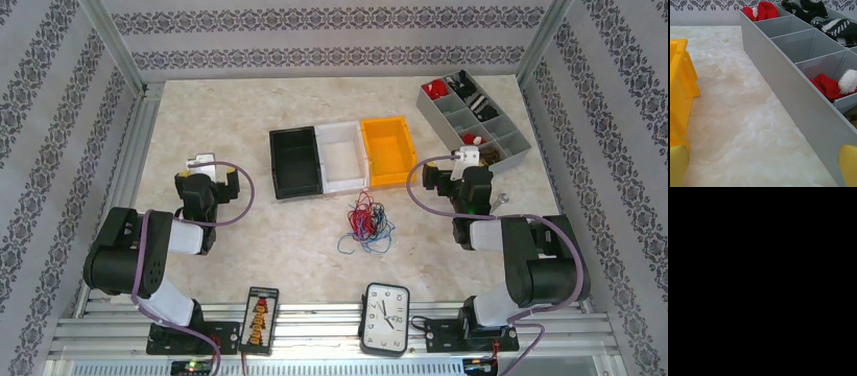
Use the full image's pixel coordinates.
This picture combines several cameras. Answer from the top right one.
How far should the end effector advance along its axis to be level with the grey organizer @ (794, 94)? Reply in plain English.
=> Along the gripper's pointing direction, the grey organizer @ (794, 94) lies ahead of the fingertips by 9.3 cm.
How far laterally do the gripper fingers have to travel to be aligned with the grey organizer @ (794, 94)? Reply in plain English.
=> Centering the tool tip on the grey organizer @ (794, 94) calls for a sideways translation of 3.6 cm right.
